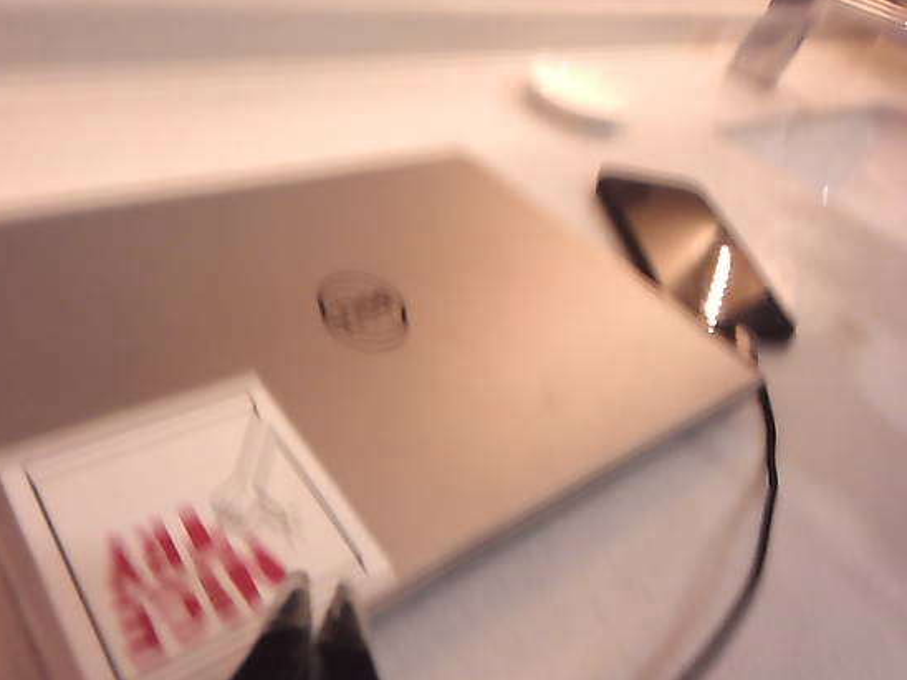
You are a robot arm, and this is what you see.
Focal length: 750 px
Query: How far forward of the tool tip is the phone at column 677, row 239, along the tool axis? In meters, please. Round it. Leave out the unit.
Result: 0.38
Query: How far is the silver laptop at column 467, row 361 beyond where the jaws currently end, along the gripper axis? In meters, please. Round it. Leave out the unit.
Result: 0.21
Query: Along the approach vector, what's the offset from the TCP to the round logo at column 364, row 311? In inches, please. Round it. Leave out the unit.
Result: 9
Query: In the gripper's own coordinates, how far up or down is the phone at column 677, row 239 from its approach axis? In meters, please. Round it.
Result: down 0.11
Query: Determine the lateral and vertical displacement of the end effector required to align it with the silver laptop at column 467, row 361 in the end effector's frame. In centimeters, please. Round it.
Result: right 4; down 9
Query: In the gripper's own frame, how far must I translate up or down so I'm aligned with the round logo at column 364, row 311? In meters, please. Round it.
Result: down 0.08
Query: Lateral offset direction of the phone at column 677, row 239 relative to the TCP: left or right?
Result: right
